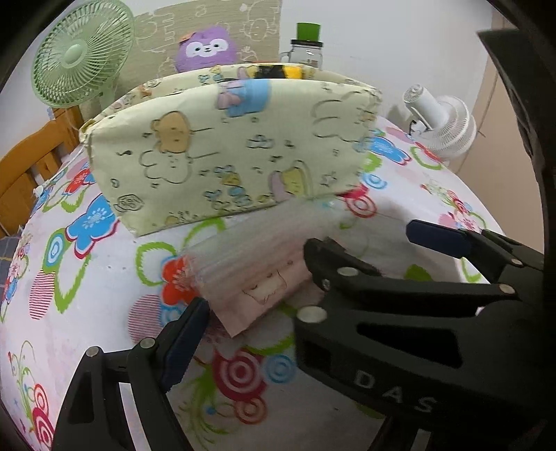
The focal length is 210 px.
Input: Estimate the distance from the camera to the pale green cartoon fabric bin at pixel (229,149).
Output: 0.111 metres
Input: depth of point (243,191)
Output: 0.141 metres
Input: What's the depth to the pink printed card at pixel (257,274)?
Output: 0.121 metres
Input: Quick check: how far is the pink printed card at pixel (257,274) from the pale green cartoon fabric bin at pixel (229,149)?
Output: 0.073 metres
Input: Under 0.3 metres from the camera, point (396,243)? True or false?
Output: true
Input: What's the as-the-crow-flies distance from point (322,98) to point (396,243)?
Output: 0.120 metres
Input: Estimate, in the real 3D scene, the distance from point (243,191) to point (135,310).
Output: 0.110 metres
